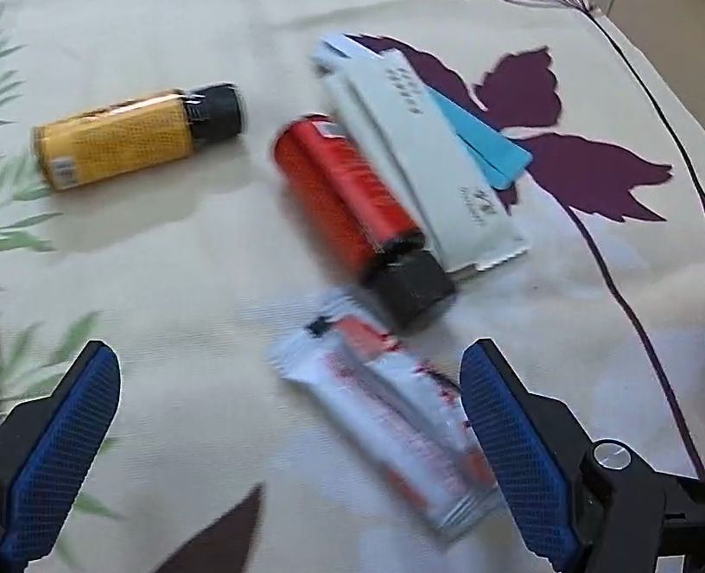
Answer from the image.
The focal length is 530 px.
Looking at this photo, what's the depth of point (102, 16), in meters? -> 0.217 m.
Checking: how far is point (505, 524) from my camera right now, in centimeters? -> 12.5 cm.
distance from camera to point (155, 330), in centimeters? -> 14.3 cm.
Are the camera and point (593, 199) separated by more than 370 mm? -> No.
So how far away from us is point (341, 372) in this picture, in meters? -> 0.135 m.
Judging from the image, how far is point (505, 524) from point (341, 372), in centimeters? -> 6.0 cm.
